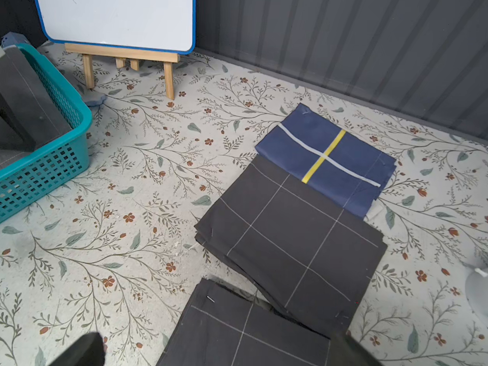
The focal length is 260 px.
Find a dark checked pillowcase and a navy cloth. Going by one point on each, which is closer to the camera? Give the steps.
Dark checked pillowcase: pixel (306, 251), depth ≈ 37.9 cm
Navy cloth: pixel (353, 194), depth ≈ 42.3 cm
Depths: 37.9 < 42.3
Closer: dark checked pillowcase
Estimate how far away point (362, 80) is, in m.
0.570
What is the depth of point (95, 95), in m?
0.556
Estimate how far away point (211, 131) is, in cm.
51.7
